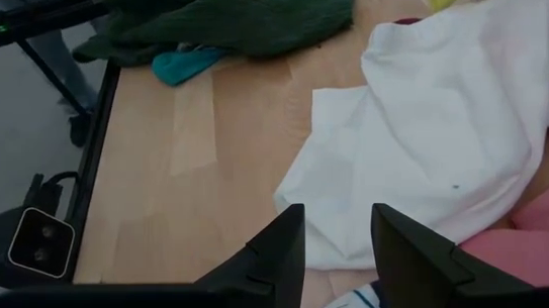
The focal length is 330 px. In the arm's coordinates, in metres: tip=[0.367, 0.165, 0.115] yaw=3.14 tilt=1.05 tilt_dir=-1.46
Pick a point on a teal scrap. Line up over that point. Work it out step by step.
Teal scrap: pixel (188, 62)
Spot straight below the gripper: (360, 300)
Offset right in the image ≈ -0.168 m
Offset up in the image ≈ 0.270 m
Image right, in the arm's axes = (cos(yaw), sin(yaw)) = (cos(3.14), sin(3.14)) = (-1.000, 0.002)
Image up, in the arm's axes = (-sin(yaw), cos(yaw)) = (-0.002, -1.000)
Move = offset right · image right + offset up · image up = -0.168 · (-1.000, 0.002) + 0.270 · (-0.002, -1.000) = (0.167, -0.270) m
New position = tip + move = (0.367, 0.165) + (0.167, -0.270) = (0.534, -0.105) m
Distance to move = √(0.167² + (-0.270)²) = 0.317 m
Lined up already (within 0.02 m)? 0.317 ≥ 0.02, so no
